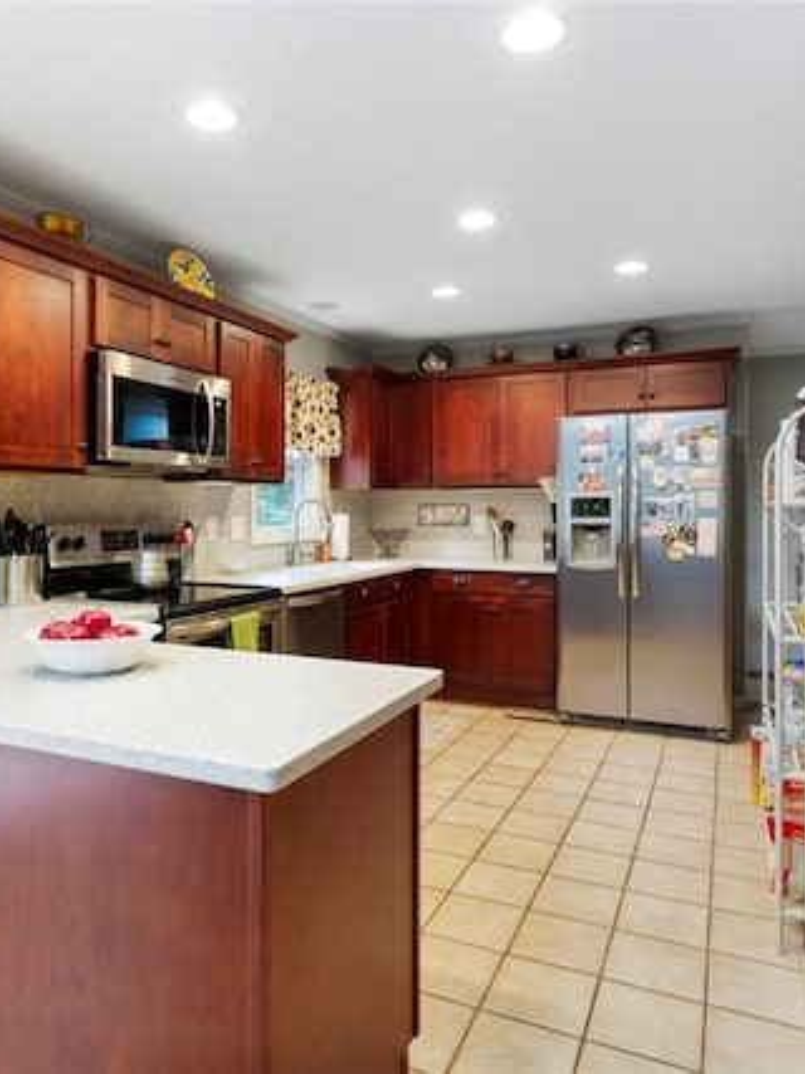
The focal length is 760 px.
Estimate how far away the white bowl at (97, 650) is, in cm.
160.8
